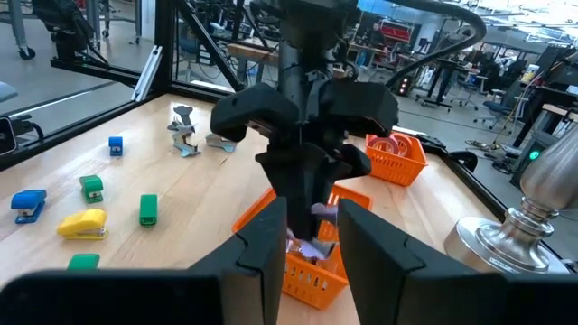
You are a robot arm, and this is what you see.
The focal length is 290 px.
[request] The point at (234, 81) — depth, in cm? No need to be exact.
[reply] 71
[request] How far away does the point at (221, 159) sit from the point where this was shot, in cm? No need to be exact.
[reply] 48
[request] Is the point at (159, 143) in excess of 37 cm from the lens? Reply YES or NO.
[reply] YES
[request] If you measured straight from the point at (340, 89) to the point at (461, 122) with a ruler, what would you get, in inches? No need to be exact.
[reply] 165
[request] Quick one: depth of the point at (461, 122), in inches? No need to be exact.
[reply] 149
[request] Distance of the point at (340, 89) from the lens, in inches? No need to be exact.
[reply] 10
